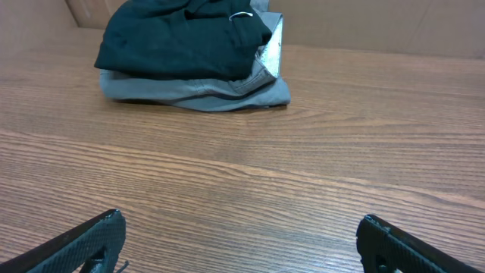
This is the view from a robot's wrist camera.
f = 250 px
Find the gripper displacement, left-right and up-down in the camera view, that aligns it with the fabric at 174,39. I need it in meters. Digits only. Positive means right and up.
[-0.091, 0.046]
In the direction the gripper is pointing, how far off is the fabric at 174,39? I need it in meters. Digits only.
0.277
